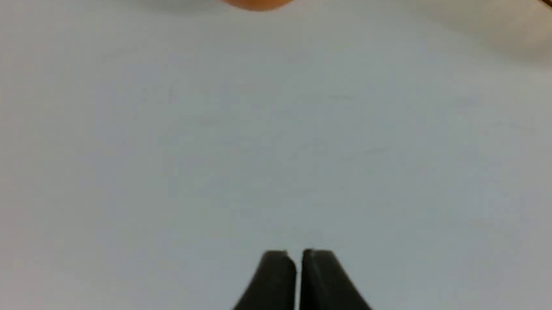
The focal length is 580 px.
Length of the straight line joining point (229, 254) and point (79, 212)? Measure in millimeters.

Approximately 87 millimeters

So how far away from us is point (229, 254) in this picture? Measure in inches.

Approximately 12.8 inches

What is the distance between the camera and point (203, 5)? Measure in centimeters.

Approximately 31.6 centimeters

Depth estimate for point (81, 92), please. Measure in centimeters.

Approximately 32.3 centimeters

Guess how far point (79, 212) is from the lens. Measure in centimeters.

Approximately 32.8 centimeters

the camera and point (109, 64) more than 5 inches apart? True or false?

True

